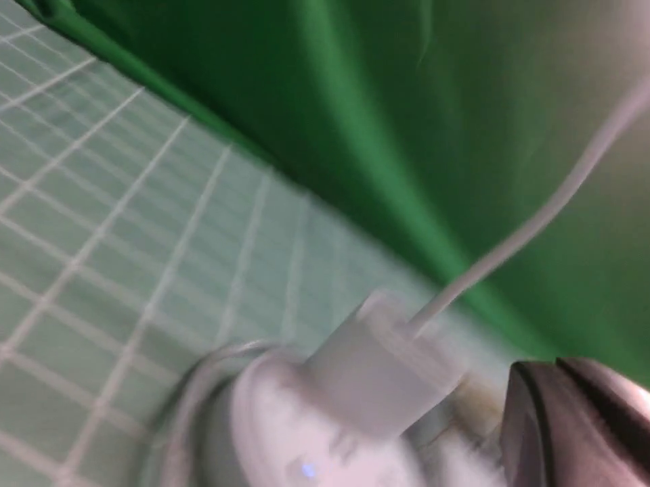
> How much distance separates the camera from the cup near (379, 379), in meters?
Depth: 0.338 m.
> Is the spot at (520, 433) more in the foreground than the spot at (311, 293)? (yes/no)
yes
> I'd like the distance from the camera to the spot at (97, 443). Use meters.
0.289 m.
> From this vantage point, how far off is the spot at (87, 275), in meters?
0.376 m.
